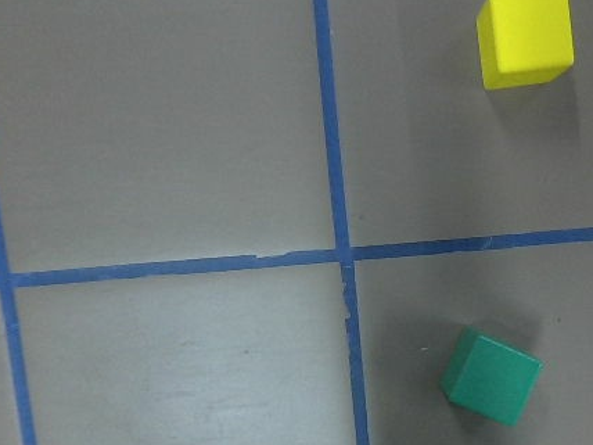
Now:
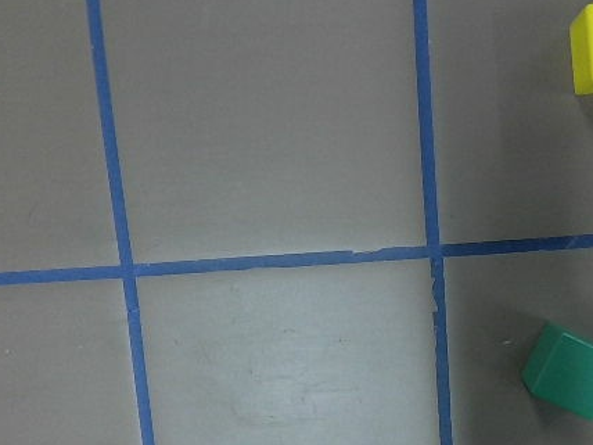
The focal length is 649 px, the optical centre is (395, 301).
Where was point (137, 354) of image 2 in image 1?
[18, 374]
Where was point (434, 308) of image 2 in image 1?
[346, 315]
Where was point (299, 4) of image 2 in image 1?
out of view
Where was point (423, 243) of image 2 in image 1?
[332, 246]
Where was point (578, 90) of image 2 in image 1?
[487, 84]
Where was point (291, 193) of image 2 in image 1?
[187, 193]
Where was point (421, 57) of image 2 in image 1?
[324, 48]
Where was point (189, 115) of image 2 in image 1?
[70, 109]
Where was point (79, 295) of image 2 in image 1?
out of view
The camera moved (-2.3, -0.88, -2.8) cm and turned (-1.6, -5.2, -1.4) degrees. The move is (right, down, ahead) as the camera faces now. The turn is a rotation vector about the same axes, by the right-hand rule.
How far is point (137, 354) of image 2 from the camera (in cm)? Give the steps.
Match in image 1: (18, 374)
Lens distortion: small
Without the rotation = (18, 374) rotated by (1.6, 5.2, 1.4) degrees = (92, 345)
Parallax in x = 92 - 137 = -45 px
Pixels from centre = 92 - 395 = -303 px
Depth = (focal length * move right - pixels from centre * move ahead) / parallax = (649 * (-2.3) - (-303) * (-2.8)) / (-45) = (-1492.7 - 848.4) / (-45) = -2341.1 / (-45) = 52.0 cm
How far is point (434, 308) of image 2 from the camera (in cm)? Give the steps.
Match in image 1: (346, 315)
Lens distortion: small
Without the rotation = (346, 315) rotated by (1.6, 5.2, 1.4) degrees = (405, 296)
Parallax in x = 405 - 434 = -29 px
Pixels from centre = 405 - 395 = 10 px
Depth = (focal length * move right - pixels from centre * move ahead) / parallax = (649 * (-2.3) - 10 * (-2.8)) / (-29) = (-1492.7 - (-28)) / (-29) = -1464.7 / (-29) = 50.5 cm
